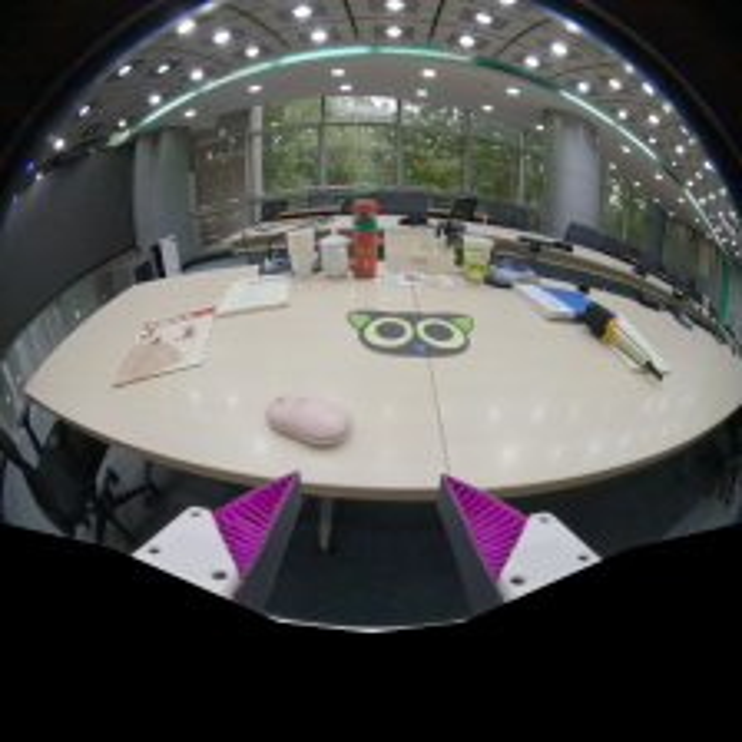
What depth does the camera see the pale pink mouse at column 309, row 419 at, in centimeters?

31 centimeters

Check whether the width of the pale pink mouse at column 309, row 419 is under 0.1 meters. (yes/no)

yes

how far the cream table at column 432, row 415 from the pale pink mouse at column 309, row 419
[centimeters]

15 centimeters

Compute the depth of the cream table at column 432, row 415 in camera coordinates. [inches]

14 inches

